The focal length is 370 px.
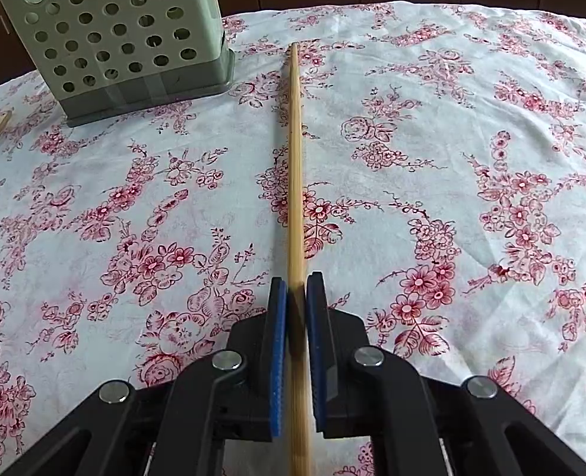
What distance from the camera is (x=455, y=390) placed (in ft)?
0.243

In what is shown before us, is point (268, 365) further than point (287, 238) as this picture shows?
No

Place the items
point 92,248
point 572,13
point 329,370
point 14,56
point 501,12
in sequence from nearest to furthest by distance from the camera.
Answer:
point 329,370
point 92,248
point 501,12
point 572,13
point 14,56

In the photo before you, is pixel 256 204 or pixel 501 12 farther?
pixel 501 12

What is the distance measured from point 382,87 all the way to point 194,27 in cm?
11.6

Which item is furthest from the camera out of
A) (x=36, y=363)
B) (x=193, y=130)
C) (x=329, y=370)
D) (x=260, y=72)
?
(x=260, y=72)

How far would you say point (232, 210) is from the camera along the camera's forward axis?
16.0cm

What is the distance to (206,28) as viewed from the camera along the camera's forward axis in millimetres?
181

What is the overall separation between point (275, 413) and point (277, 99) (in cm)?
17.7

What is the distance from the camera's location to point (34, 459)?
0.156 feet

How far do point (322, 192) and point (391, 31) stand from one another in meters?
0.173

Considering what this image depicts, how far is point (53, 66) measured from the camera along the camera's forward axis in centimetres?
18.2

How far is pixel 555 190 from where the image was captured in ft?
0.468

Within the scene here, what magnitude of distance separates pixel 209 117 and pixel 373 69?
4.24 inches

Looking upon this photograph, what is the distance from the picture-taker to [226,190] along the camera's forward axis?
167 millimetres

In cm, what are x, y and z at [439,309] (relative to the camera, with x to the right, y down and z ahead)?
(5.2, 2.7, 12.3)

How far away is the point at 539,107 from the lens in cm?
17.9

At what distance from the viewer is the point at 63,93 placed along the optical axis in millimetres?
202

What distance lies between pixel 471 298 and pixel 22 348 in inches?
7.52

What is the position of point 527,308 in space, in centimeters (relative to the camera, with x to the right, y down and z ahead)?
(8.7, 2.9, 11.5)

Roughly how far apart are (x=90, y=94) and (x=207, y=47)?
8.9cm

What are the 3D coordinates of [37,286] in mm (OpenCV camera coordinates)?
(-125, 27, 147)

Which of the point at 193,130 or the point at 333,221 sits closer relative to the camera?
the point at 333,221
